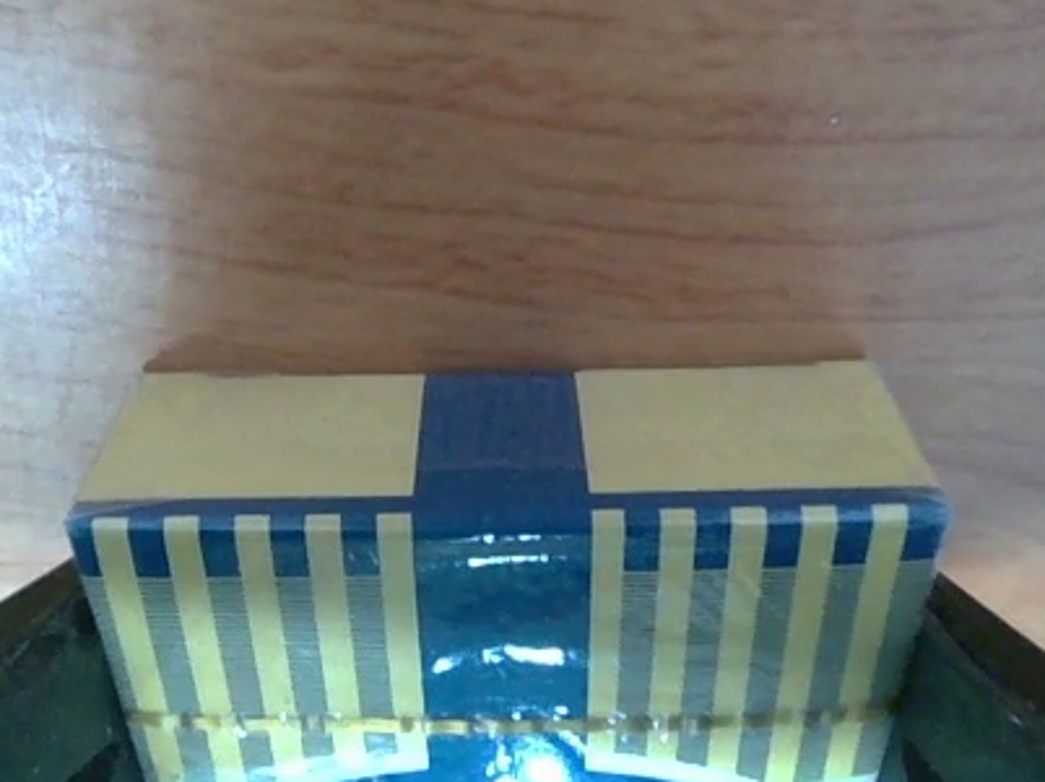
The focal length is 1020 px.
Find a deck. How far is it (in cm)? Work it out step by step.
Pixel: (510, 489)
Opposite edges: (94, 619), (918, 619)
Span in pixels = 918 - 94 = 824 px
Physical span ≈ 6.3 cm
Depth = focal length * physical span / span in pixels = 1020 * 6.3 / 824 = 7.8 cm
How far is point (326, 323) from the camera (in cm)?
8.7
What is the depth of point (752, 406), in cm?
8.4
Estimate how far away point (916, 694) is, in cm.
8.1
